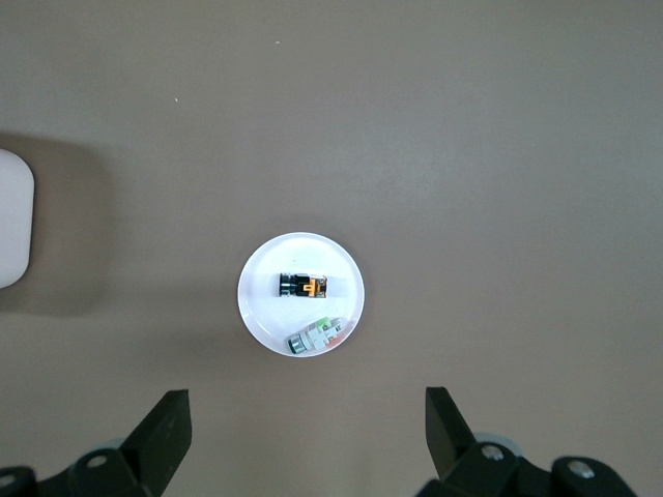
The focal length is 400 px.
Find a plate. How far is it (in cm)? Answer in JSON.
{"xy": [272, 318], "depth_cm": 60.0}
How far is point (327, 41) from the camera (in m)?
0.576
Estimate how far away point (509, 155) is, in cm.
59.6
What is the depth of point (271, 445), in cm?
61.9
